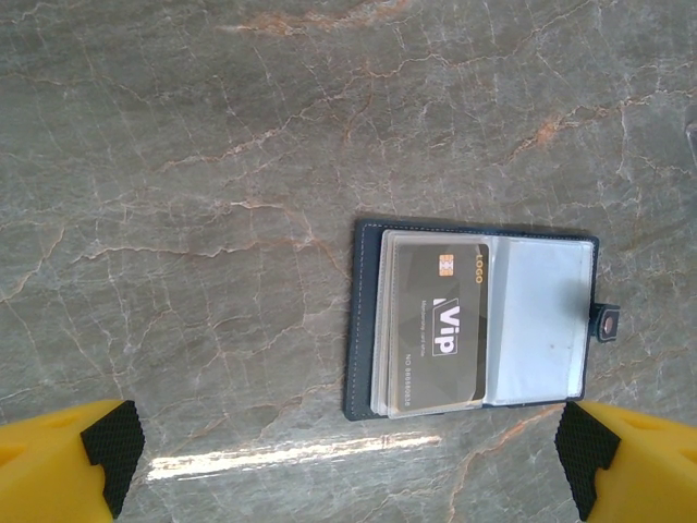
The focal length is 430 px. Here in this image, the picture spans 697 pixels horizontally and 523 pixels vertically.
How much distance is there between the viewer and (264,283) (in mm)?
205

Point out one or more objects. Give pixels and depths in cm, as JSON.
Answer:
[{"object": "stone-patterned table", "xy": [163, 163], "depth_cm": 18.8}, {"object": "dark vip card", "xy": [441, 327], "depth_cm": 22.5}]

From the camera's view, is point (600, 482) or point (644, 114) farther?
point (644, 114)

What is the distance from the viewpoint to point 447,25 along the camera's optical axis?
0.740ft

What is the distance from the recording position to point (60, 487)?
0.069 m

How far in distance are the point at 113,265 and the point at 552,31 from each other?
0.267m

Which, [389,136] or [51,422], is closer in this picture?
[51,422]

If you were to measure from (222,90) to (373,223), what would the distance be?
9.3 centimetres

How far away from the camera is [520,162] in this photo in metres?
0.246

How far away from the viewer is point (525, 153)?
247 mm

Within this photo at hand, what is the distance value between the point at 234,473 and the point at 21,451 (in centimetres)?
15.7

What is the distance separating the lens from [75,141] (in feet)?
0.579

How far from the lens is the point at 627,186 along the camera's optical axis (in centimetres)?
27.4

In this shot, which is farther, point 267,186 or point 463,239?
point 463,239

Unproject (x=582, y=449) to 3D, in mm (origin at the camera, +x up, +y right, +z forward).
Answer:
(-37, 48, 85)

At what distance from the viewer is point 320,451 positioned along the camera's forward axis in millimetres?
221

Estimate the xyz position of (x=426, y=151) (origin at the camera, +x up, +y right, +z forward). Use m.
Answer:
(0.059, 0.044, 0.227)

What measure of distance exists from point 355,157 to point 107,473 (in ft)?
0.560
